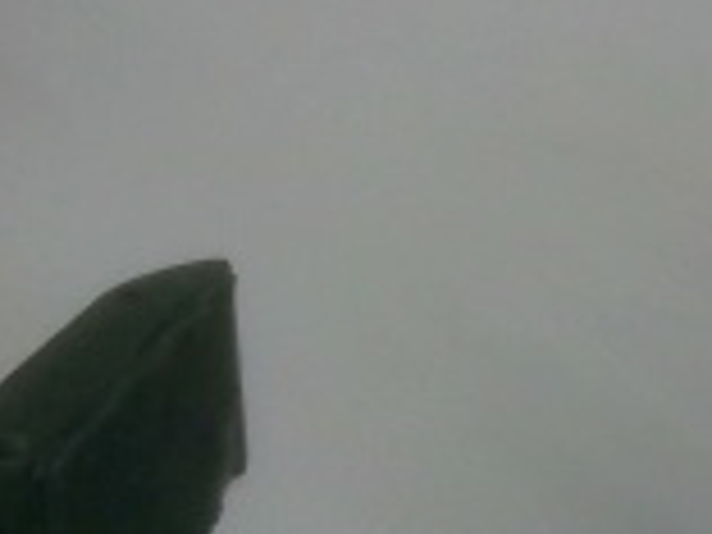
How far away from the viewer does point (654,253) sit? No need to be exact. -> 24 centimetres
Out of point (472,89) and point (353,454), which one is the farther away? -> Point (472,89)
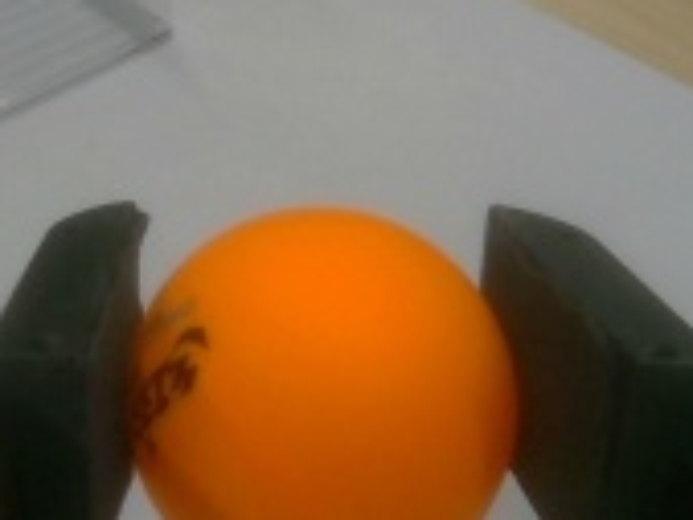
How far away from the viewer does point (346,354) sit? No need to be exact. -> 8 centimetres
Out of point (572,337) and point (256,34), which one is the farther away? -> Point (256,34)
